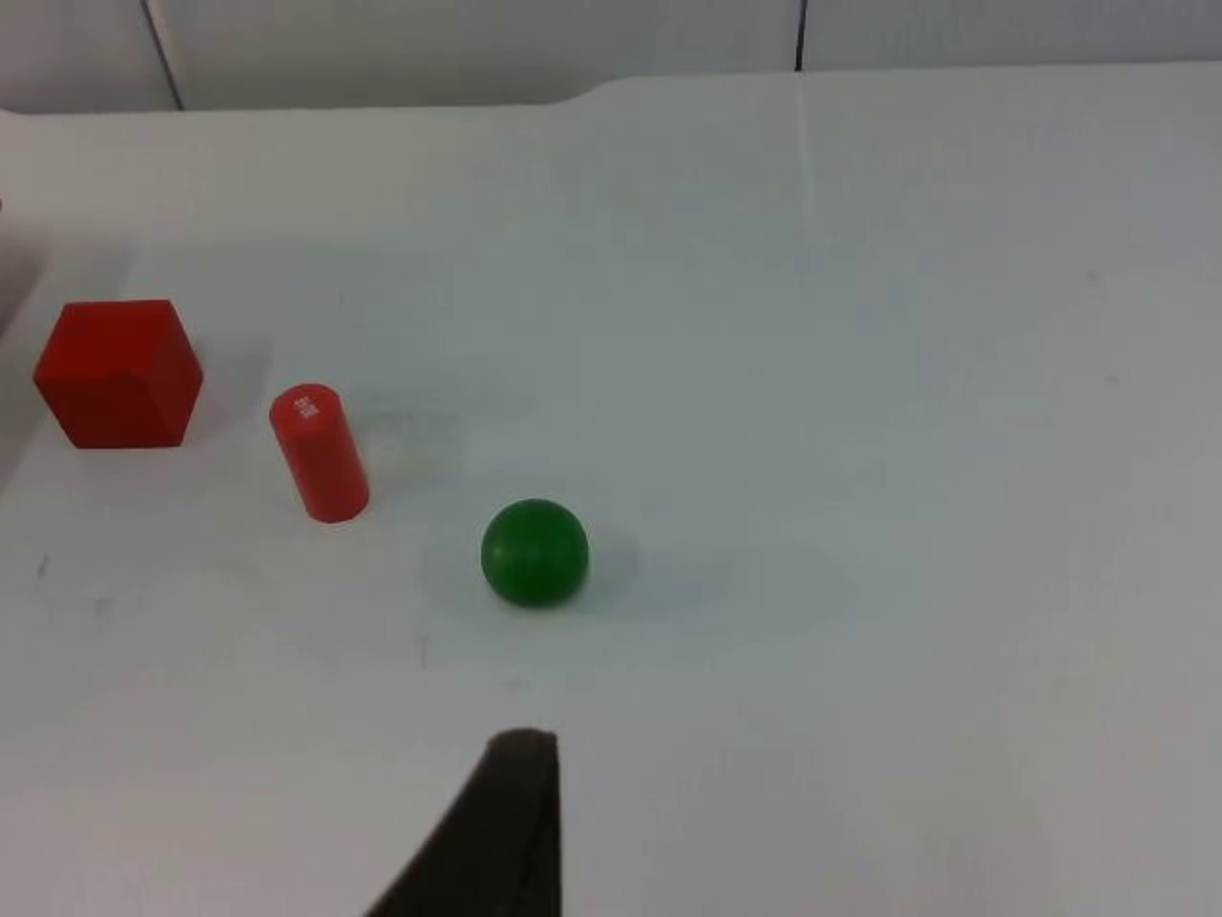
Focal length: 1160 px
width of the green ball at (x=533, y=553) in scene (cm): 4
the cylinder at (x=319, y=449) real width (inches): 1
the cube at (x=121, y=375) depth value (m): 0.51
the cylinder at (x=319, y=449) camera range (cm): 48
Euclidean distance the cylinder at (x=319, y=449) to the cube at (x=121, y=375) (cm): 10
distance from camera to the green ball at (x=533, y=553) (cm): 46
